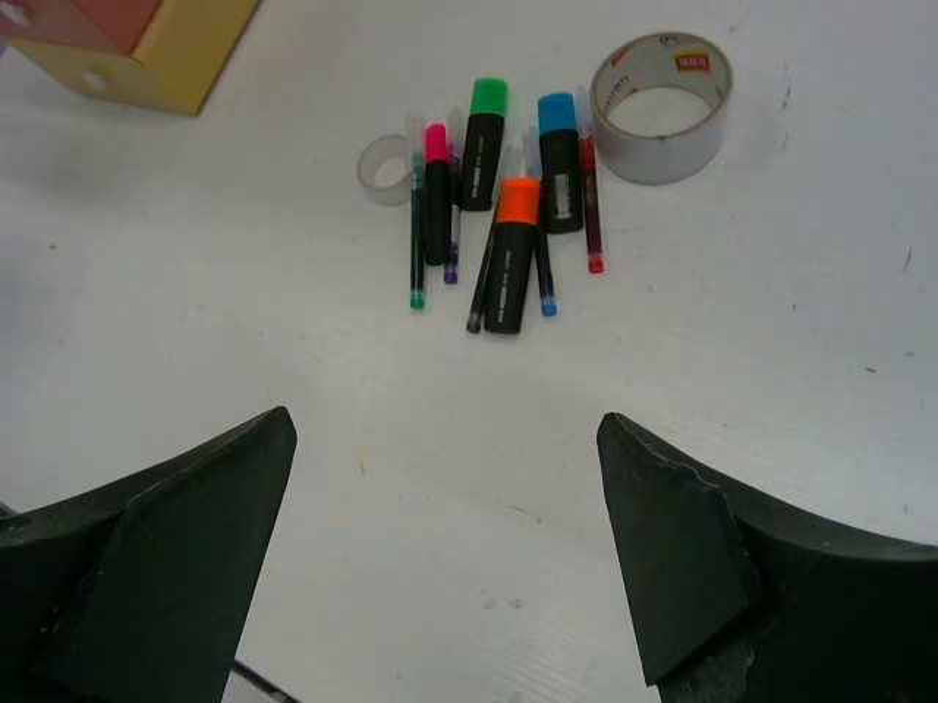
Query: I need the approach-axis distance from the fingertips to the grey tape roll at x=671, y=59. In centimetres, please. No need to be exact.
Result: 31
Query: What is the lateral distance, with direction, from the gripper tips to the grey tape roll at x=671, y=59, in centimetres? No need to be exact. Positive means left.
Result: -14
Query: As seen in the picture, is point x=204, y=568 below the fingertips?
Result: yes
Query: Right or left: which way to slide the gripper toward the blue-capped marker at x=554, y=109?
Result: right
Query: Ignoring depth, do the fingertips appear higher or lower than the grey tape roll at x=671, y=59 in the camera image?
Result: lower
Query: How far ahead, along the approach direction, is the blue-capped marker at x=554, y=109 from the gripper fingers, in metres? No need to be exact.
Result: 0.31
